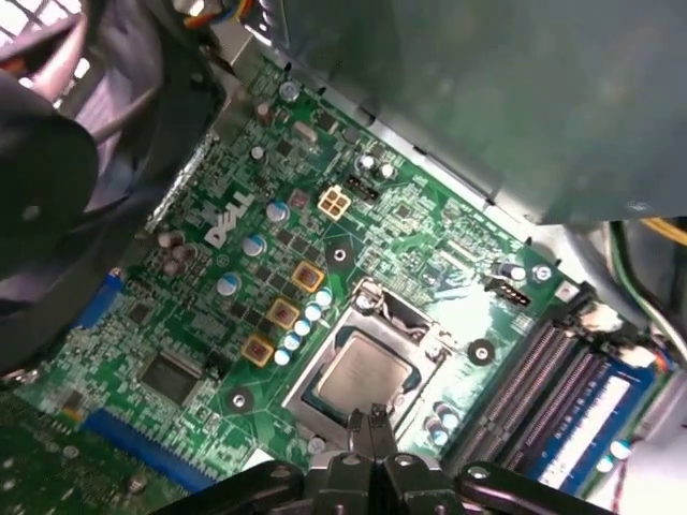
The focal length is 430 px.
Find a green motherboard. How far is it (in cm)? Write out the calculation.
Location: (302, 208)
Edges: (200, 471), (423, 171)
Span in the image = sqrt((423 - 200)^2 + (471 - 171)^2) = 374 px
Real span ≈ 16.1 cm
Distance = focal length * real span / span in the image = 430 * 16.1 / 374 = 18.5 cm
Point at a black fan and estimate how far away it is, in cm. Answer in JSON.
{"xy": [87, 168], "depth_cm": 8.8}
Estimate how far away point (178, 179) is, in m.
0.18
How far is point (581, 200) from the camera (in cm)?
13.7
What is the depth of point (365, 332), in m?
0.18
